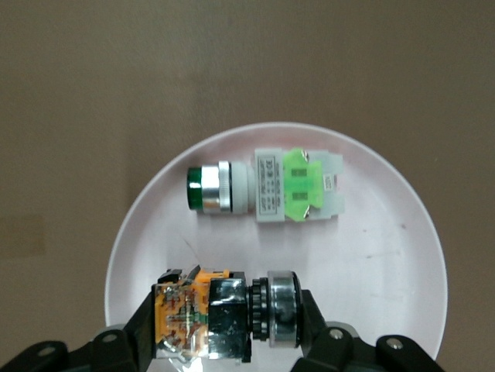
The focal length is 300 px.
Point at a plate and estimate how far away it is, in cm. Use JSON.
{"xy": [370, 263], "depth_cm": 18.1}
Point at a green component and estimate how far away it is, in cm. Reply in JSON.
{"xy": [303, 176], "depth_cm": 15.3}
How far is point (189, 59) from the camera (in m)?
0.179
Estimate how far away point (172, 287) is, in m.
0.133
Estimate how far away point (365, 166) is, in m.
0.174
